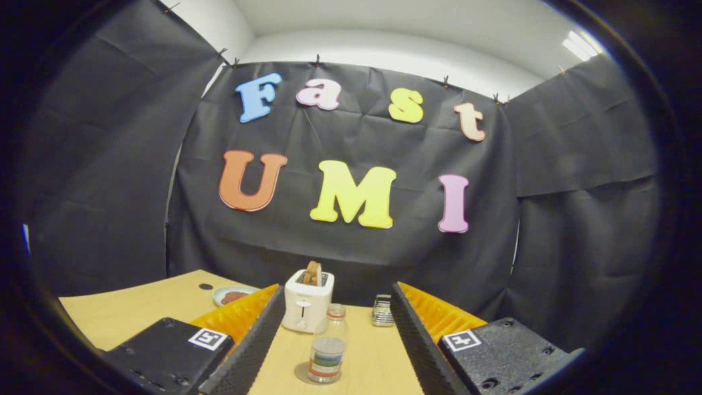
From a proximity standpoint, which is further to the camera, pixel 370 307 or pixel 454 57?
pixel 454 57

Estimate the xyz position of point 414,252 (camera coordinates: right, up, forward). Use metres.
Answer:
(0.262, -0.259, 0.848)

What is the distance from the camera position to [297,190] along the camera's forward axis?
35.29 inches

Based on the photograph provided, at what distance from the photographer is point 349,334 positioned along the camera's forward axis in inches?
20.05

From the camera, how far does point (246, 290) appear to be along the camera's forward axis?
64.2cm

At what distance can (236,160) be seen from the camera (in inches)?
35.96

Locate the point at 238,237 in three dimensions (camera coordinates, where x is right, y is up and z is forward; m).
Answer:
(-0.477, -0.194, 0.831)

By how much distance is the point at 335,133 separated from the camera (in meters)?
0.974

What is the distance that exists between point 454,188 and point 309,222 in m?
0.664

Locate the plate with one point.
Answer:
(218, 296)

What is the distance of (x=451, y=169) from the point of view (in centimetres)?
95.4

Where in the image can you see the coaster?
(305,374)

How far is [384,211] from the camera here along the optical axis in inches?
35.04

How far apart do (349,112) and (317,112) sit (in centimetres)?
15.4

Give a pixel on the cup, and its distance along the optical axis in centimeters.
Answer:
(327, 359), 25.2 centimeters

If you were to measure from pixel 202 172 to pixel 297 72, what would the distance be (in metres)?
0.839

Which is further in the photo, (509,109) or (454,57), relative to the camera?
(454,57)

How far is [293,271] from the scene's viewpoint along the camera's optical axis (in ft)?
2.670

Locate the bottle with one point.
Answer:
(335, 321)

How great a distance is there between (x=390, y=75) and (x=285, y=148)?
799 millimetres

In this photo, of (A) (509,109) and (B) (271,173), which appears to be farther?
(A) (509,109)
